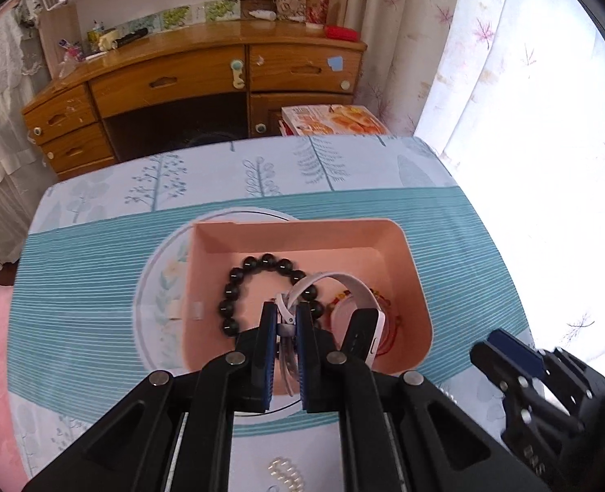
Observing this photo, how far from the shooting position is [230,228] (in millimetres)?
198

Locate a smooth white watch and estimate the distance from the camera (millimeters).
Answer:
(364, 331), 135 millimeters

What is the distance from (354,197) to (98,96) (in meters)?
0.800

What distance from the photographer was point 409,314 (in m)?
0.193

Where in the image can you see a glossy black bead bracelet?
(245,286)

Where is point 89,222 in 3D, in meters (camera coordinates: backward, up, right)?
(-0.229, 0.029, -0.266)

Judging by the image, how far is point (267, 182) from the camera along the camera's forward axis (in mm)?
286

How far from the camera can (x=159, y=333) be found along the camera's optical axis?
18.4 centimetres

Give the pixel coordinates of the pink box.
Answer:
(412, 278)

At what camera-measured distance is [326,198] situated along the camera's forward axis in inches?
11.10

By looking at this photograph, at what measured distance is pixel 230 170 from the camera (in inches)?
11.48

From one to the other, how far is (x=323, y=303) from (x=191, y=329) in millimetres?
110

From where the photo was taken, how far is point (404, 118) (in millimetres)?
600

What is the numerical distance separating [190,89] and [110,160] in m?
0.413

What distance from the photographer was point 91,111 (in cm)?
48.8

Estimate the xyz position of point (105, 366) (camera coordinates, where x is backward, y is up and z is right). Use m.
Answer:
(-0.155, -0.112, -0.176)

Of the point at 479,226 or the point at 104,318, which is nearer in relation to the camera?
the point at 104,318

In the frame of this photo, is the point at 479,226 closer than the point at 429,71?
Yes

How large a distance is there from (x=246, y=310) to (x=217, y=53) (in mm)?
668

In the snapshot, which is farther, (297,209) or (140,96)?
(140,96)
